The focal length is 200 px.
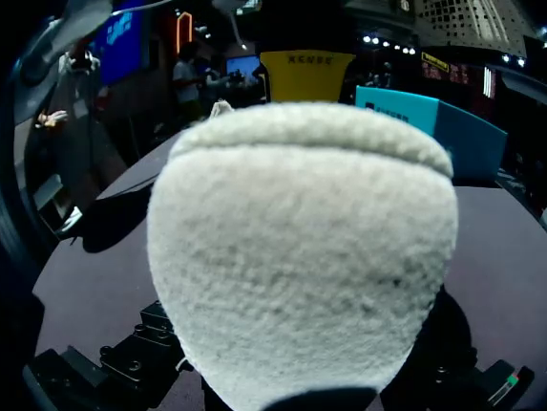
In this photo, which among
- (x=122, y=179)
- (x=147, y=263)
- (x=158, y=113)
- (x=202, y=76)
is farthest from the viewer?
(x=158, y=113)

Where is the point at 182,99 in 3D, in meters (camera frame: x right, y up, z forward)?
(-1.157, 1.337, 2.105)

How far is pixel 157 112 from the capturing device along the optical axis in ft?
9.993

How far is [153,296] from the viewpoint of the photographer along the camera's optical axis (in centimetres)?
13.0

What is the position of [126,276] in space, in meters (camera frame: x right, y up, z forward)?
(-0.143, -0.064, 0.146)

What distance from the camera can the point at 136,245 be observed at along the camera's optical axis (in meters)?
0.184

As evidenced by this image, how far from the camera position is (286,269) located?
0.037 meters

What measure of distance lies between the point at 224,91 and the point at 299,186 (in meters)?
3.053

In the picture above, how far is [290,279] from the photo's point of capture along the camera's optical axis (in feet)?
0.122

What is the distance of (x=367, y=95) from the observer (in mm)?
446

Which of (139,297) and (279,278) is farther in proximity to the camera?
(139,297)

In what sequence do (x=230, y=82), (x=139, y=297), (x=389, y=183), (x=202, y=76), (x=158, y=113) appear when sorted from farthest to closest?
(x=158, y=113), (x=230, y=82), (x=202, y=76), (x=139, y=297), (x=389, y=183)

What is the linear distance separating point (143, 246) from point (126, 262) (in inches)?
1.08

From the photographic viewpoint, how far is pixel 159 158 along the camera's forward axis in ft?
1.475

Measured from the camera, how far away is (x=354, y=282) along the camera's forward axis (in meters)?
0.035

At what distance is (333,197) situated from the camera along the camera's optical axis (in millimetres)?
33

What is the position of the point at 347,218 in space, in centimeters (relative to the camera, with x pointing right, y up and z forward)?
(1.3, -0.2, 3.3)

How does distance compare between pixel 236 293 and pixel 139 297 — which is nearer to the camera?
pixel 236 293

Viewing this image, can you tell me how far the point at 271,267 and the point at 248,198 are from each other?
14 millimetres

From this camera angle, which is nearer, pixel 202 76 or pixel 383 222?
pixel 383 222

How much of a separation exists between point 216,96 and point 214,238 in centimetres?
310.8

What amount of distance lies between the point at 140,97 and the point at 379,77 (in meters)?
4.829

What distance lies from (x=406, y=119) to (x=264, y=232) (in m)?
0.408
